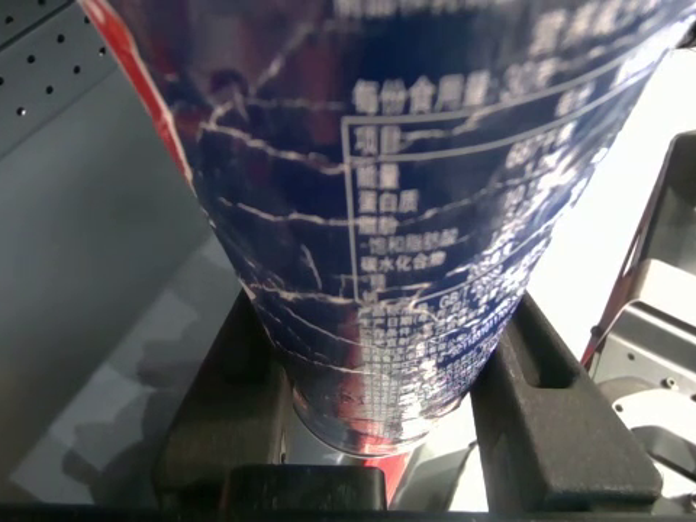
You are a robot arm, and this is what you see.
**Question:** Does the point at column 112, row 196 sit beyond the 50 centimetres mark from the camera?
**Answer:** No.

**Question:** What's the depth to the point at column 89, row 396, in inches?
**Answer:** 9.1 inches.

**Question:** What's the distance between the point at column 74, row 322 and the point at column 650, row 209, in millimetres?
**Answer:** 486 millimetres.

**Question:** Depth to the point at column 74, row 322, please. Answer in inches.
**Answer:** 9.9 inches.

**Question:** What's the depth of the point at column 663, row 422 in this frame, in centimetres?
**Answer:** 35.5 centimetres.

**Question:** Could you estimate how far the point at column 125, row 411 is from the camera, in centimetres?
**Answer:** 23.0 centimetres.

